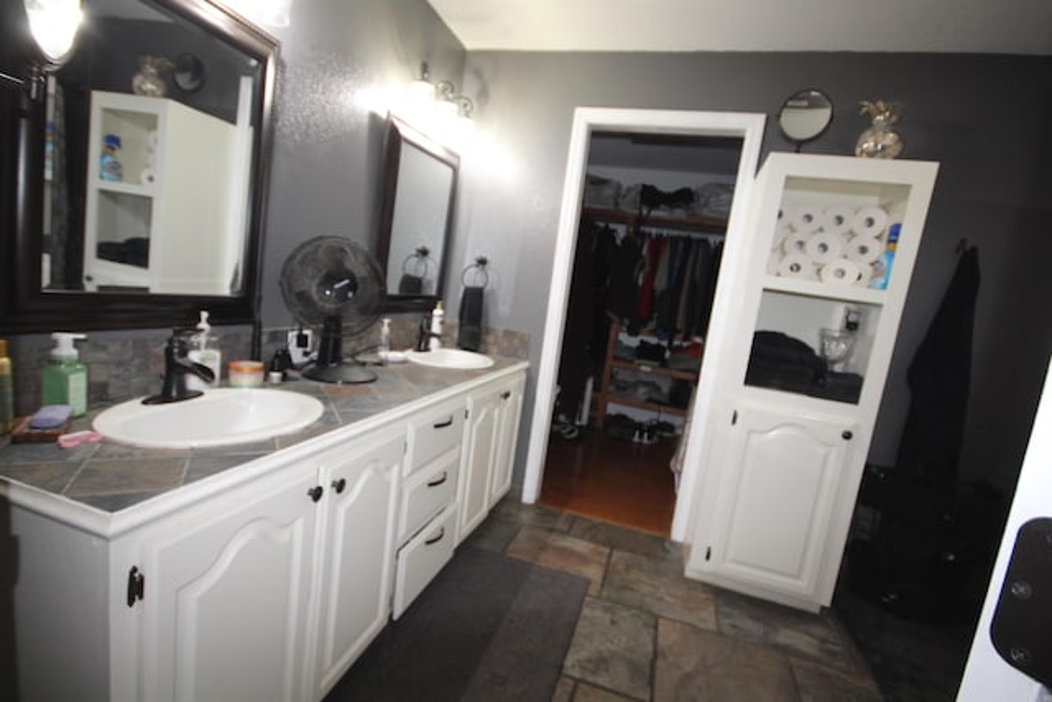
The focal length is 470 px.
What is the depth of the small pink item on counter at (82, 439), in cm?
86.3
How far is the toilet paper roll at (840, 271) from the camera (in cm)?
186.8
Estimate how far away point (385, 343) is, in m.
2.014
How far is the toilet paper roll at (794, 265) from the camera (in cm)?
194.8
